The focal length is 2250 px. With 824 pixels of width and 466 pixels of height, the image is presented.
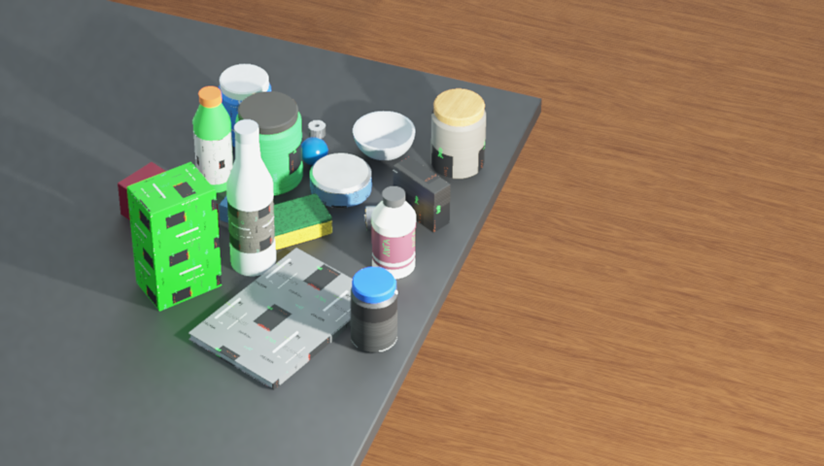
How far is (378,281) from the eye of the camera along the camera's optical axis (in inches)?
112.00

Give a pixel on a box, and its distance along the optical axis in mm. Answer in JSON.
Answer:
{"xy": [424, 193], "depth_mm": 3041}

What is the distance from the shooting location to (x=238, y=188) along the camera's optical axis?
2.91 metres

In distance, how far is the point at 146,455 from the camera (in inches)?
108.52

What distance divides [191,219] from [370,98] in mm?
497

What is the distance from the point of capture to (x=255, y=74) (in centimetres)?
316.3

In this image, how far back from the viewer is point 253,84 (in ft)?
10.32

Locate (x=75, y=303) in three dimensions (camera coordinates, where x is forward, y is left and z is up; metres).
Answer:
(2.959, 0.443, -0.093)

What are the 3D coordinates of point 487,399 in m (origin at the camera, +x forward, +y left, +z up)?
(3.698, -0.124, -0.274)

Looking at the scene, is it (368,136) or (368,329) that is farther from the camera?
(368,136)

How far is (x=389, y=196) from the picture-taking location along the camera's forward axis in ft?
9.63

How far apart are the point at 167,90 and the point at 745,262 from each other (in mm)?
1179

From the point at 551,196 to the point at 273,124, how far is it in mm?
1130

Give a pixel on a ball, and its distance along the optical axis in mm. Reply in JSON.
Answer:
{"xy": [313, 149], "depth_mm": 3147}

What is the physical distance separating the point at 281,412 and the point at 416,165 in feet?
1.44

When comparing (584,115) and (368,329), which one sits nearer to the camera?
(368,329)

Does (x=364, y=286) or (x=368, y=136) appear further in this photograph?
(x=368, y=136)

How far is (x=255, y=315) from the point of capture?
2928 mm

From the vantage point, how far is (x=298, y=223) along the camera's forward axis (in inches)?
119.56
